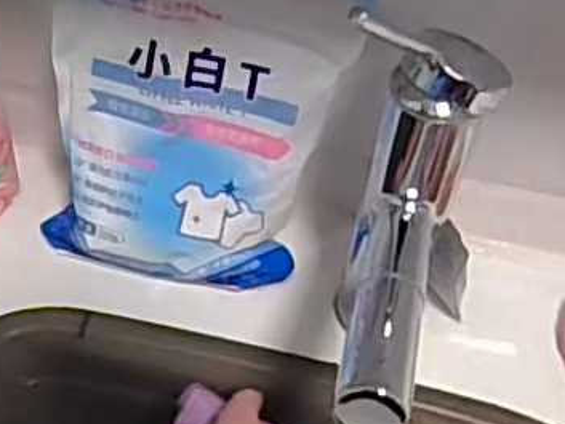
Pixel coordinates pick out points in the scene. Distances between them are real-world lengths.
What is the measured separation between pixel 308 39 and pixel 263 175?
81 millimetres

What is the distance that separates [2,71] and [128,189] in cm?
12.4

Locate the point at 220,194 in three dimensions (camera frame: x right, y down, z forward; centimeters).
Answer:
(-3.5, -1.0, 51.7)

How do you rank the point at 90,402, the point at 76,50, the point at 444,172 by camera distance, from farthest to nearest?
the point at 90,402 > the point at 76,50 > the point at 444,172

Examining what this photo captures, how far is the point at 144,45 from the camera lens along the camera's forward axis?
492 mm

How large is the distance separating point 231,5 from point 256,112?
61mm

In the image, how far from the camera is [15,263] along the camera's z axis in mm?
629

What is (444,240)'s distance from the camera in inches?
19.74

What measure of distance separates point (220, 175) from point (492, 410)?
20.0 cm

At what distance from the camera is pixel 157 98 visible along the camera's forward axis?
1.661 feet

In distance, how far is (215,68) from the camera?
50.0cm

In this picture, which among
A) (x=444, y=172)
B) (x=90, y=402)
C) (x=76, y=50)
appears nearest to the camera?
(x=444, y=172)

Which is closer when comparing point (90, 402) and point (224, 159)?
point (224, 159)

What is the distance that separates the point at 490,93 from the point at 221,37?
6.09 inches

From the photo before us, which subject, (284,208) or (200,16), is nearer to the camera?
(200,16)

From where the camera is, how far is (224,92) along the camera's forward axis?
1.654ft

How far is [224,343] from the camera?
52.7 centimetres

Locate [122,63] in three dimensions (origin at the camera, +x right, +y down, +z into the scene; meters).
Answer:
(-0.088, -0.082, 0.498)

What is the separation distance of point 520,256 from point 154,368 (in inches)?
10.36

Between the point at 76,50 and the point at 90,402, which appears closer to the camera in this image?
the point at 76,50

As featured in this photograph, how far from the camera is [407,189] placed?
45.3 cm

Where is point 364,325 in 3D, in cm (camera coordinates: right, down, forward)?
(3.4, 4.8, 39.1)

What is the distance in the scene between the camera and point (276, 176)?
1.693 ft
